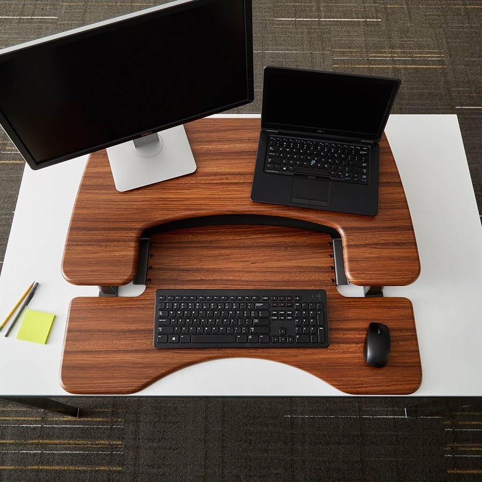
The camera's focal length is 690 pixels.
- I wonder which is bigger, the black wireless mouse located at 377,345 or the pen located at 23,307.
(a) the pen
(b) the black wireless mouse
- a
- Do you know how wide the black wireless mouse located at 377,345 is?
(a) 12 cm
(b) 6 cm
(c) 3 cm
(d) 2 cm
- b
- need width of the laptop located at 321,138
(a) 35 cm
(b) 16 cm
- a
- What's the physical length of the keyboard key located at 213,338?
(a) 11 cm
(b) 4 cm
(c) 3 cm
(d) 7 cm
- a
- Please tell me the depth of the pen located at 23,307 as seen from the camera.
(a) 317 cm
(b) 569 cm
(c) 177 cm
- c
